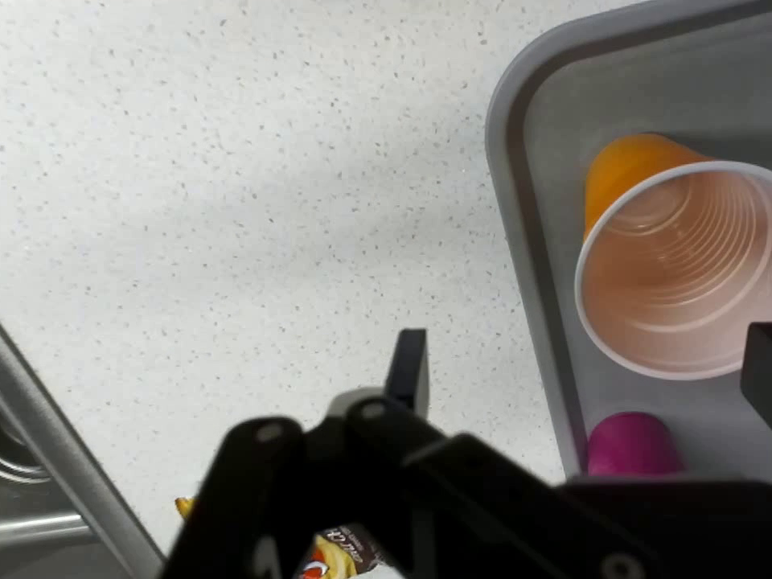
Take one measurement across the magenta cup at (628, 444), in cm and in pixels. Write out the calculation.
True size ≈ 5.9 cm
Edges: (587, 444), (675, 444)
Size in the image = 675 - 587 = 88 px
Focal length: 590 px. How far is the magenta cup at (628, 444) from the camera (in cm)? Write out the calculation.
Distance = focal length * true size / size in the image = 590 * 5.9 / 88 = 39.6 cm
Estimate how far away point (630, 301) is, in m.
0.273
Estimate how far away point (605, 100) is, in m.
0.310
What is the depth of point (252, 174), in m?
0.340
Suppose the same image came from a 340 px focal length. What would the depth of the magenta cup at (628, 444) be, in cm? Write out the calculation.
Distance = focal length * true size / size in the image = 340 * 5.9 / 88 = 22.8 cm
